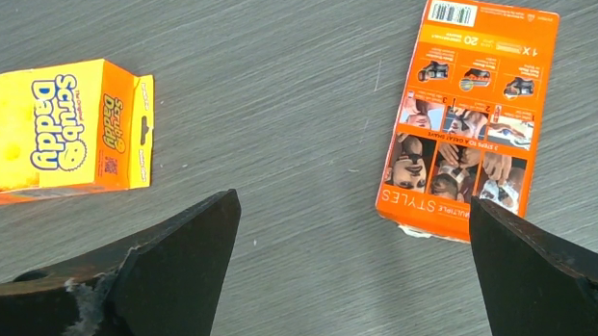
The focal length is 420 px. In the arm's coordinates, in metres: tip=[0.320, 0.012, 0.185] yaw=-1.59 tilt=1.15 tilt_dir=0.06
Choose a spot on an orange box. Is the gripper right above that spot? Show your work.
Orange box: pixel (460, 156)
Going straight down, the gripper lands at: (394, 239)
Error right in the image: about 0.051 m
Error up in the image: about 0.056 m
Image right, in the arm's axes = (cos(yaw), sin(yaw)) = (cos(-1.59), sin(-1.59)) = (-0.019, -1.000)
Image up, in the arm's axes = (-sin(yaw), cos(yaw)) = (1.000, -0.019)
Move = error right * image right + error up * image up = 0.051 * (-0.019, -1.000) + 0.056 * (1.000, -0.019) = (0.055, -0.052) m
Goal = tip + move = (0.320, 0.012) + (0.055, -0.052) = (0.375, -0.040) m
Distance to move = sqrt(0.055^2 + (-0.052)^2) = 0.076 m
Lined up (within 0.02 m)? 0.076 >= 0.02, so no
